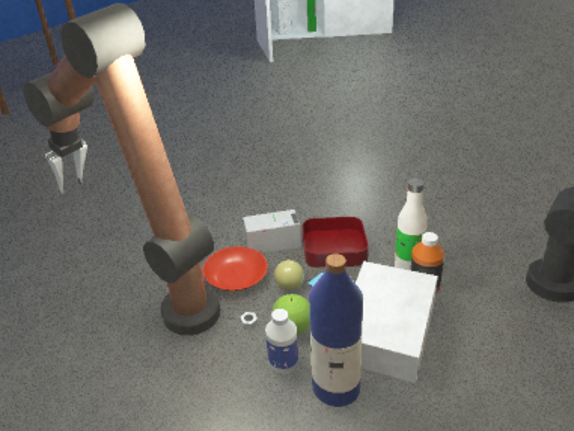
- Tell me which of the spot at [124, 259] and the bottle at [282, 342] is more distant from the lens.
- the spot at [124, 259]
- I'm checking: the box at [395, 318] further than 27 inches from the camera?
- yep
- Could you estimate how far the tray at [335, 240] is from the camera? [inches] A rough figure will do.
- 58 inches
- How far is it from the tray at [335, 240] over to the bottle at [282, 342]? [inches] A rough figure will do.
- 17 inches
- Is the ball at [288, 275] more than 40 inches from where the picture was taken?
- yep
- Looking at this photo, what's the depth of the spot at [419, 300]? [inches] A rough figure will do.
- 47 inches
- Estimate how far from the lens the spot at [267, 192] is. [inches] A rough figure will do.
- 65 inches
